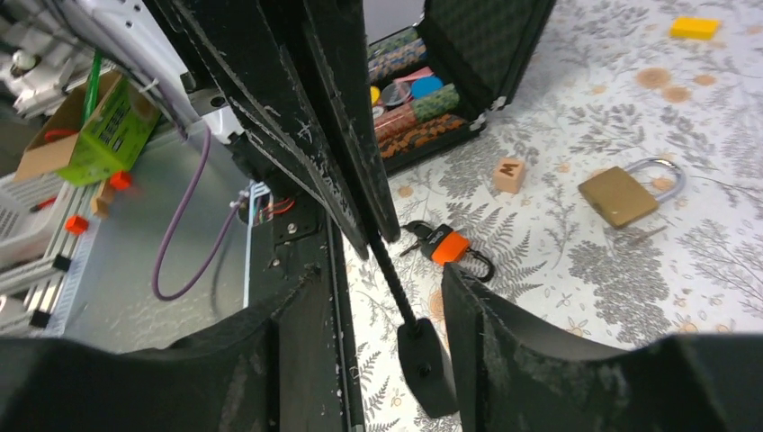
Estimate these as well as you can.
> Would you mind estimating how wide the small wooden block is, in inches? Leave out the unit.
1.4
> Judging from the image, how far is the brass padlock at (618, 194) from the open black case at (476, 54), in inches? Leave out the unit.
11.2
